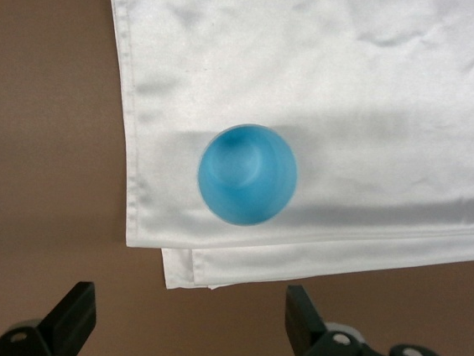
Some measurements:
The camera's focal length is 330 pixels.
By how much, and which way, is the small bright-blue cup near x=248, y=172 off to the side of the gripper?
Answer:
right by 4.6 centimetres
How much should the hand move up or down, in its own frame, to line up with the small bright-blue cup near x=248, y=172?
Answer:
up by 5.3 centimetres
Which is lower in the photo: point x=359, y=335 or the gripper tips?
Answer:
point x=359, y=335
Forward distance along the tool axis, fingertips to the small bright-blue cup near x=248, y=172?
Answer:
15.3 centimetres
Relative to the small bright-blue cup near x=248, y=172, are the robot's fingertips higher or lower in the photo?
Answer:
lower
